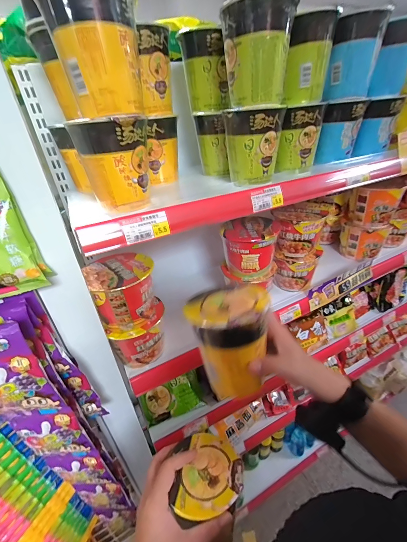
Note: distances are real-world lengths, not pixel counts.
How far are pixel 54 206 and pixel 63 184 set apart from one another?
0.297 meters

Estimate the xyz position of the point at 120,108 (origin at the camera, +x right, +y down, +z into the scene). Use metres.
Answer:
(-0.098, -0.192, 0.300)

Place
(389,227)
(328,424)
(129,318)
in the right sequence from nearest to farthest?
(328,424) < (129,318) < (389,227)

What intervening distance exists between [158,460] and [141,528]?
0.078 metres

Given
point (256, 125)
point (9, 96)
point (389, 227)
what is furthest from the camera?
point (389, 227)

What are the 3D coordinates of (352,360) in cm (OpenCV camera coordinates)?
(64.4, 38.6, 109.7)

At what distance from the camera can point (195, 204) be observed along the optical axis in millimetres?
457

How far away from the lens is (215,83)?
44.7 centimetres

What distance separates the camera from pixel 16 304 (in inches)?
11.78

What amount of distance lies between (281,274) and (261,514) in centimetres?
111.0

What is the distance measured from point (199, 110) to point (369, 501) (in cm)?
59.4

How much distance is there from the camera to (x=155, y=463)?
13.96 inches

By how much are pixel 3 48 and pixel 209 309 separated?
0.642 meters

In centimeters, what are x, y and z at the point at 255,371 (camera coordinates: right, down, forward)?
(6.1, 11.8, 29.8)

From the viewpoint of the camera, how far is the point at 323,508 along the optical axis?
250mm

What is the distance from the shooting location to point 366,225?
71.0 centimetres

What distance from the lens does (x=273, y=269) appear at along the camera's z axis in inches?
23.66

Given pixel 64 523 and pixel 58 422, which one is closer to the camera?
pixel 58 422

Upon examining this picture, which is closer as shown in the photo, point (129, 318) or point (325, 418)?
point (325, 418)

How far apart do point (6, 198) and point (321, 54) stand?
493 millimetres

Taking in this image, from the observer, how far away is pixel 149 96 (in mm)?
418

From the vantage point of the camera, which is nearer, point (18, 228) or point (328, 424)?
point (18, 228)

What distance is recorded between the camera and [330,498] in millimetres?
251
